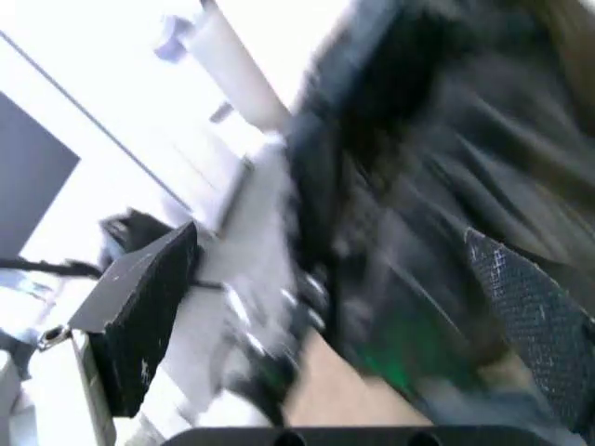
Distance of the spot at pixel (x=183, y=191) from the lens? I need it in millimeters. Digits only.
1157
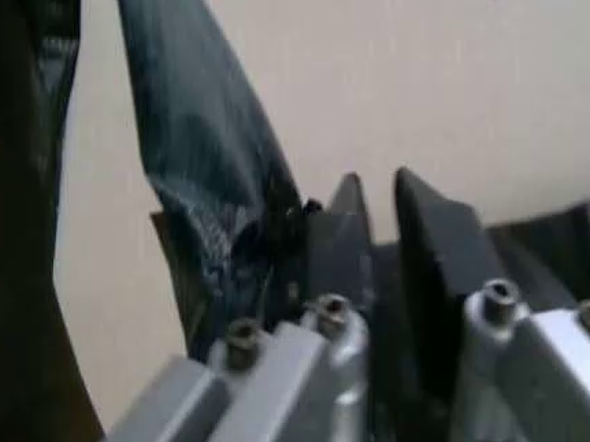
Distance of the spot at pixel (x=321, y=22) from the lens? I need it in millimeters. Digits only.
343
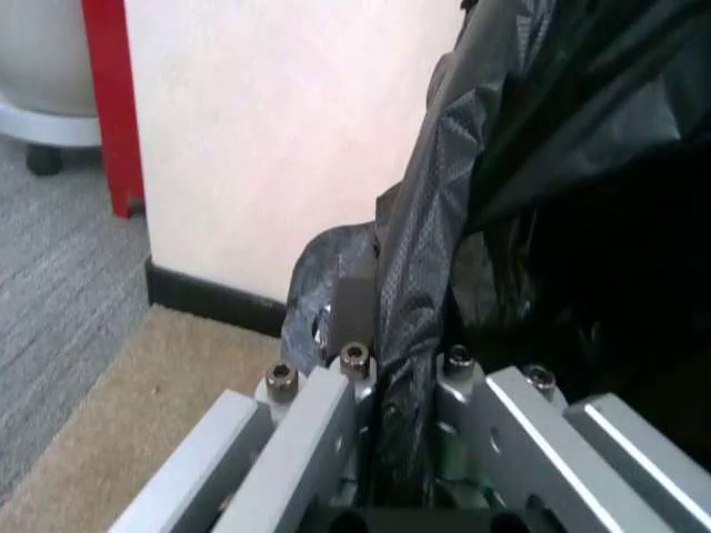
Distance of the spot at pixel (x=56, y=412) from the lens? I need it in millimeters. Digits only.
431
